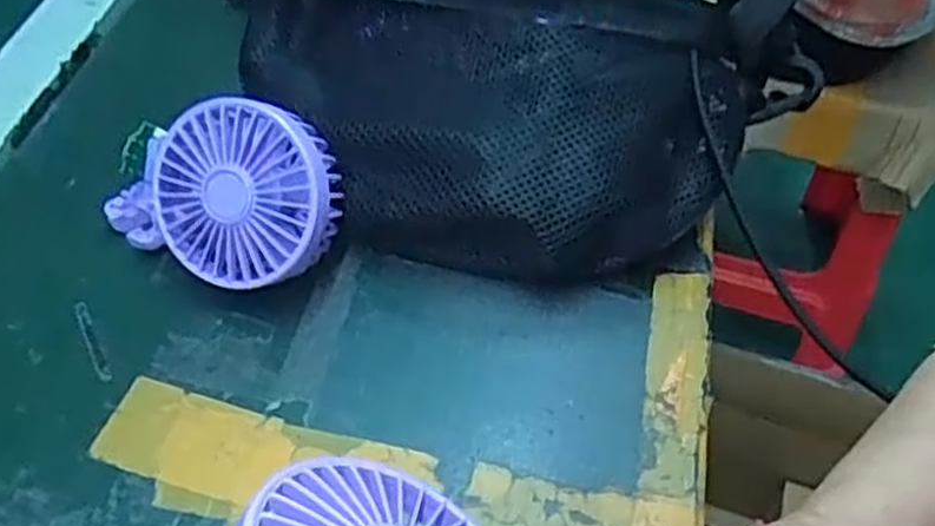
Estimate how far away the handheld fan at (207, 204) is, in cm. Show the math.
Opposite edges: (147, 142), (334, 236)
Real size ≈ 10.2 cm
Size in pixels = √((334 - 147)² + (236 - 142)²) = 209 px
Focal length ≈ 850 px
Depth = focal length · real size / size in pixels = 850 · 10.2 / 209 = 41.5 cm
